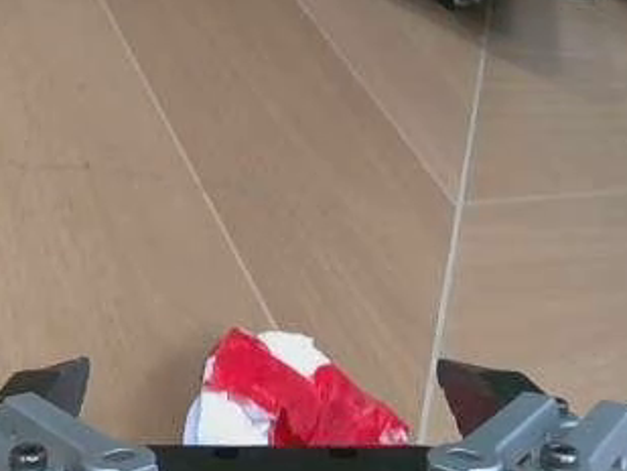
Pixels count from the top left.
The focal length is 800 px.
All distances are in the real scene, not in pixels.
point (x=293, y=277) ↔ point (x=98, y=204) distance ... 8.5cm.
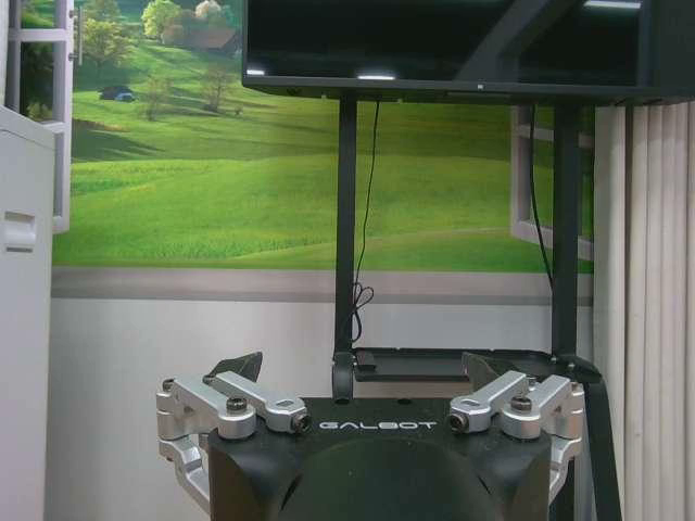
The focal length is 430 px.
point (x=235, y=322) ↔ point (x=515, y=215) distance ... 77.2cm.
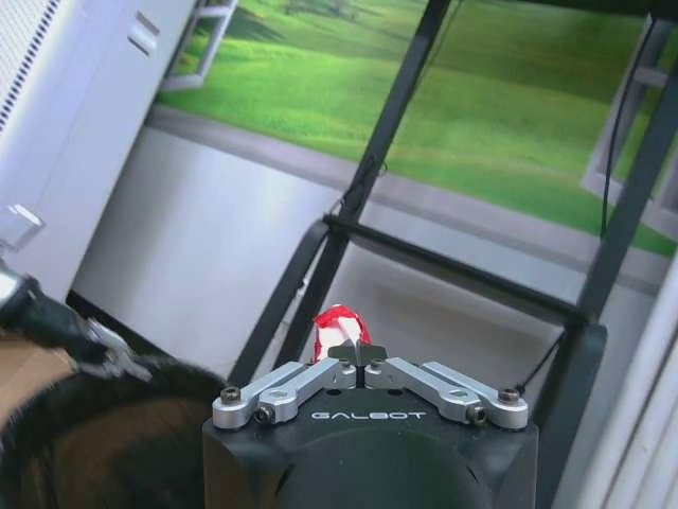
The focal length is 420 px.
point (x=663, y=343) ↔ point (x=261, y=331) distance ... 70.1cm.
